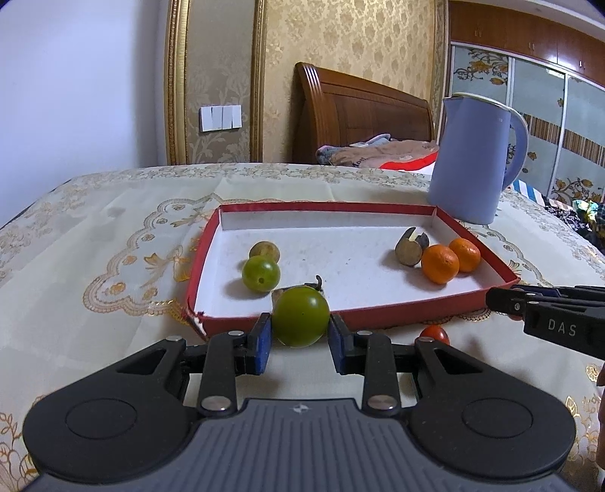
nearer the camera, the surface at (90,339) or the surface at (417,64) ... the surface at (90,339)
closer to viewer the surface at (449,177) vs the surface at (279,235) ... the surface at (279,235)
nearer to lens (the surface at (110,223) / the surface at (330,45)) ... the surface at (110,223)
range to the surface at (85,165) ... 68.9 centimetres
spatial distance the surface at (330,45) to the surface at (417,64) ... 126.7 centimetres
